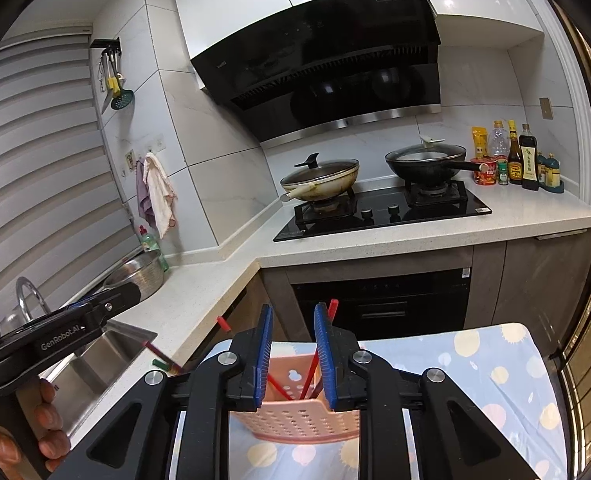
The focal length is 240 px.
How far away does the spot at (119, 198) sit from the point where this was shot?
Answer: 89 centimeters
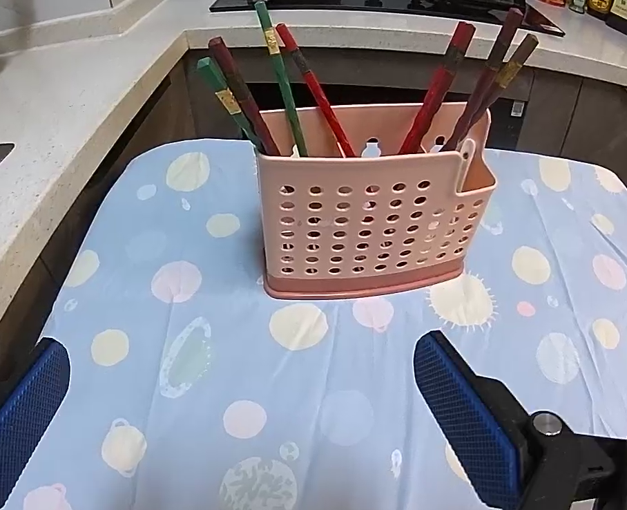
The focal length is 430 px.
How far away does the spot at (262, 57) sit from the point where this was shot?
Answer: 71 centimeters
